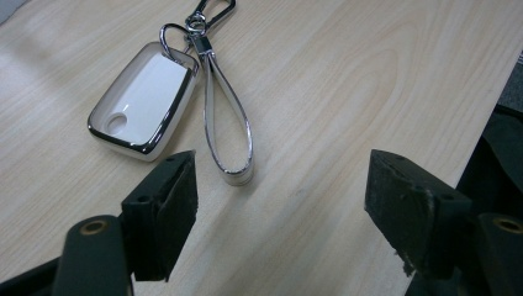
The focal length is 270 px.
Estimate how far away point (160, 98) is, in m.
0.14
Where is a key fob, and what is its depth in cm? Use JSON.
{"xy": [135, 116], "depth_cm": 13.7}
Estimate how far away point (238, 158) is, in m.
0.14
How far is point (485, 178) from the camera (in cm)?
22.8
